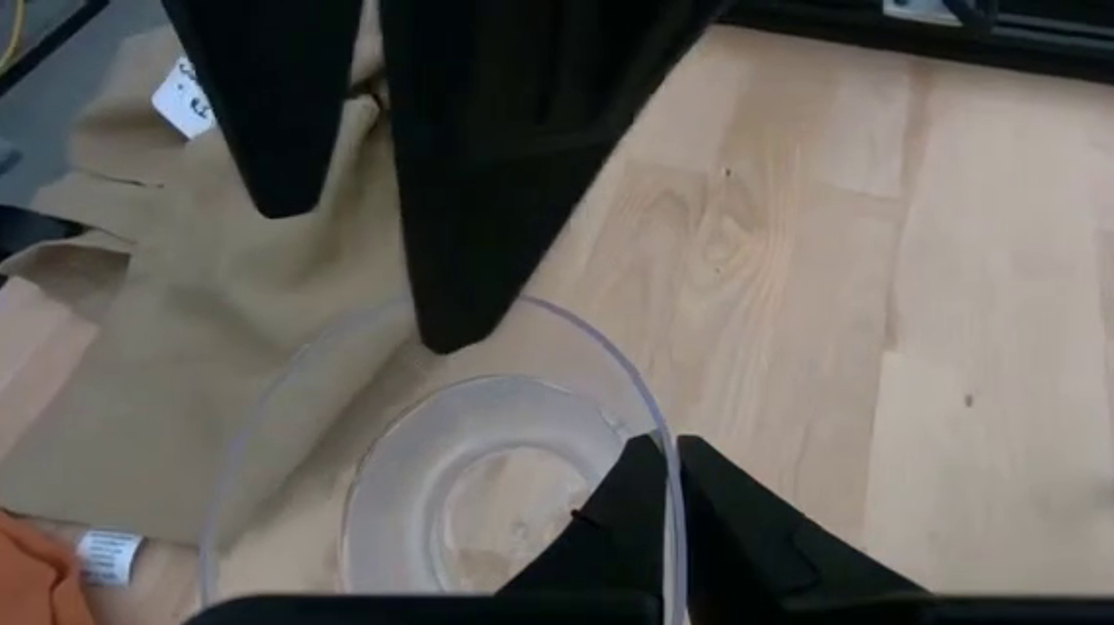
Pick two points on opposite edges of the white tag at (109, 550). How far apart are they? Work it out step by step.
True span ≈ 2.0 cm
Edges: (109, 532), (109, 584)
Apparent span = 584 − 532 = 52 px
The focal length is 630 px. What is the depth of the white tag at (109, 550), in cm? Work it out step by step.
Distance = focal length × true span ÷ apparent span = 630 × 2.0 ÷ 52 = 24.2 cm
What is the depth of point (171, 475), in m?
0.251
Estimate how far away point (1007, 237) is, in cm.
30.5
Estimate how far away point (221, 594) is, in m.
0.235
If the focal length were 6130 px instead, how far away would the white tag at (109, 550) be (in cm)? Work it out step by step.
Distance = focal length × true span ÷ apparent span = 6130 × 2.0 ÷ 52 = 235.8 cm
